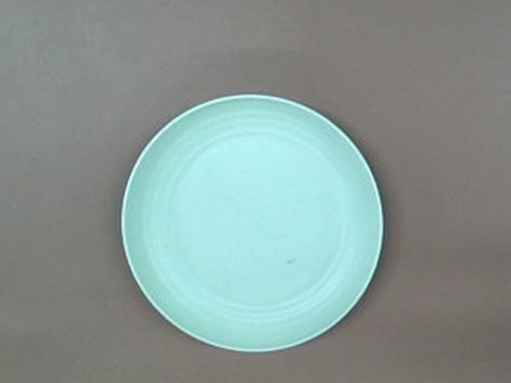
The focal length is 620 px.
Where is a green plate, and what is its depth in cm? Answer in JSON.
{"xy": [253, 221], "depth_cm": 55.8}
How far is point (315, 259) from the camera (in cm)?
56.3
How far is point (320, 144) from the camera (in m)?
0.545
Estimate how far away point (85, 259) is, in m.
0.568
